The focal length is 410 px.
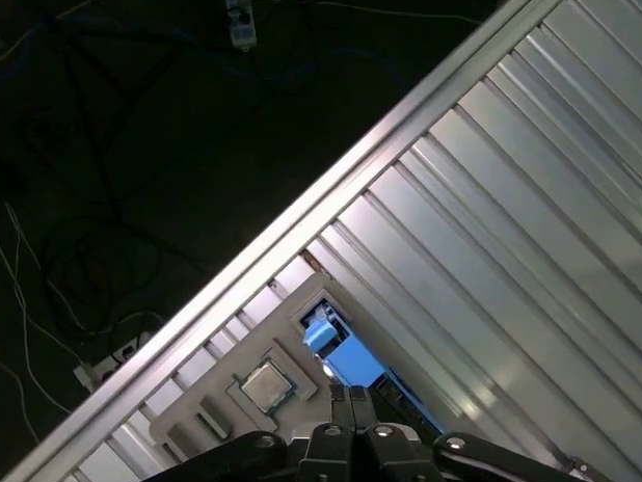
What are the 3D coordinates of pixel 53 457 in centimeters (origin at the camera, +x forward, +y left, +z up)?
(35.5, 23.4, -19.0)

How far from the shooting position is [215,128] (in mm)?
1208

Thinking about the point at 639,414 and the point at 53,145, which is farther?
the point at 53,145

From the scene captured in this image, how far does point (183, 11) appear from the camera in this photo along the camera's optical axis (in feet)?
3.98

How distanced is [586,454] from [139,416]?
403mm

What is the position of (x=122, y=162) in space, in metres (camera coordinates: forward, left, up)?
(1.190, 0.578, 0.228)

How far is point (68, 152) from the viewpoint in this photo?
1.19 m

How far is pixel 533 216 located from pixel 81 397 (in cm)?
125.9

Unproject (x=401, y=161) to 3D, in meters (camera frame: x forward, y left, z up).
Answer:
(0.381, -0.075, 0.074)

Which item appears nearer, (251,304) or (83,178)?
(251,304)

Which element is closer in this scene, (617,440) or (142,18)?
(617,440)

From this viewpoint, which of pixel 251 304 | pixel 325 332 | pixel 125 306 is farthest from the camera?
pixel 125 306

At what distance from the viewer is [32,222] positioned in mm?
1178

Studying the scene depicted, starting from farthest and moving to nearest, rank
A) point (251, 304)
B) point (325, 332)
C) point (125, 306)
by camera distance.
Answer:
point (125, 306)
point (251, 304)
point (325, 332)

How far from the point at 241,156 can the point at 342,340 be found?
3.485ft

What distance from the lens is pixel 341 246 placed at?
37.4 cm

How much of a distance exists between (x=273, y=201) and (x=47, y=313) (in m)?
0.73

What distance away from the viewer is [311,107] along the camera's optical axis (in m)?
1.23

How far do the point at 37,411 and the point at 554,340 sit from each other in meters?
1.34

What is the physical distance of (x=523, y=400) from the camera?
369 millimetres

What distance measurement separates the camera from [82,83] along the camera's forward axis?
119.1 cm

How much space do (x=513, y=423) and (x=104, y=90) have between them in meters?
1.30

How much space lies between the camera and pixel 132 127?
119.5 centimetres
